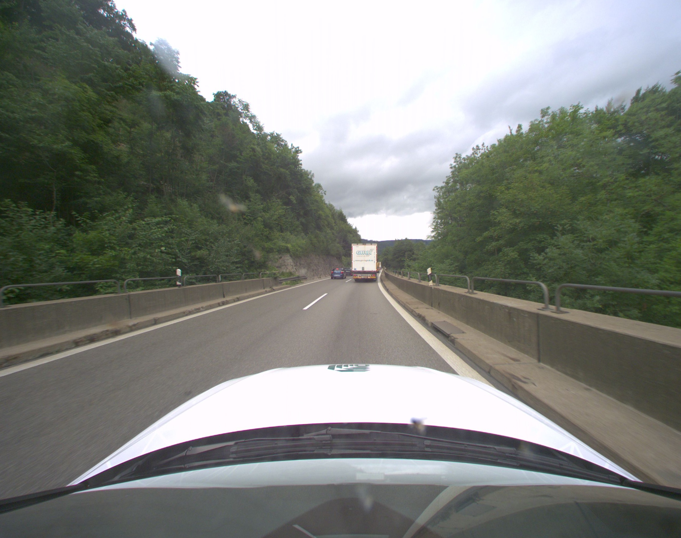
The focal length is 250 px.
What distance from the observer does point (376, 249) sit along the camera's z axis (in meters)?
25.0

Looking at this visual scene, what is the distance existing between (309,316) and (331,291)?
8839mm

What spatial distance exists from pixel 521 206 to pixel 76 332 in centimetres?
1810

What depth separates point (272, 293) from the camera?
51.3 ft

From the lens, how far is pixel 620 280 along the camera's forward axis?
922 centimetres

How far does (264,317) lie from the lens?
8.07 metres

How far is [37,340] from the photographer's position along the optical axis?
503 centimetres

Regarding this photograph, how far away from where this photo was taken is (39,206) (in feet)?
48.9

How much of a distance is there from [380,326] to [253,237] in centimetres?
1979

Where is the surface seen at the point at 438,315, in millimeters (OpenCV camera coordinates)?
(2673, 1359, 7280)

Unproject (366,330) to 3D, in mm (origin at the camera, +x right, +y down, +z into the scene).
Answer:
(529, 1556, 6337)

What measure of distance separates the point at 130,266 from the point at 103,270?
36.0 inches

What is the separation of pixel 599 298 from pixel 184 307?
1502 centimetres

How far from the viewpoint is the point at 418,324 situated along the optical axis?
693 cm

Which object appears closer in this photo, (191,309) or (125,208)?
(191,309)

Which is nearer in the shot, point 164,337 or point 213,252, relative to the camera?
point 164,337

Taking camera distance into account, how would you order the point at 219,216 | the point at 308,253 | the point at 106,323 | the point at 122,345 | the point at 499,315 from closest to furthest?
the point at 499,315, the point at 122,345, the point at 106,323, the point at 219,216, the point at 308,253

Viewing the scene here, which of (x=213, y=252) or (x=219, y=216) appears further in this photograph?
(x=219, y=216)

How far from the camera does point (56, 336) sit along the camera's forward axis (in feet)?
17.5

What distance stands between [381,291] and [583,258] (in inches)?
385

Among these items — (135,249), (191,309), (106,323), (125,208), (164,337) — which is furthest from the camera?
(125,208)

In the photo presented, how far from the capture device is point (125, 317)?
6944mm

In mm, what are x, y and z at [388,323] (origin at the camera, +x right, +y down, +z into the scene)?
(1215, 1546, 7142)
